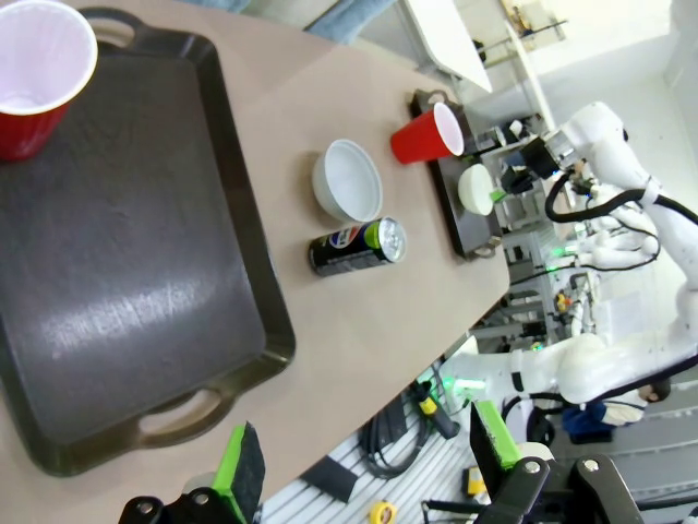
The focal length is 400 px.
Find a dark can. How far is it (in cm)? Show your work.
Location: (374, 245)
Edge pixels: (351, 227), (363, 268)
Size in the image = √((363 − 351)² + (268 − 227)²) = 43 px
Actual size ≈ 5.1 cm
Depth = focal length × actual size ÷ size in the image = 400 × 5.1 ÷ 43 = 47.4 cm
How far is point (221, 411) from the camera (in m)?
0.360
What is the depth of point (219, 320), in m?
0.400
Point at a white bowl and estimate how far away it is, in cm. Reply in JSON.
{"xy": [347, 186], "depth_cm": 57.0}
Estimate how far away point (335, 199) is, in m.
0.511
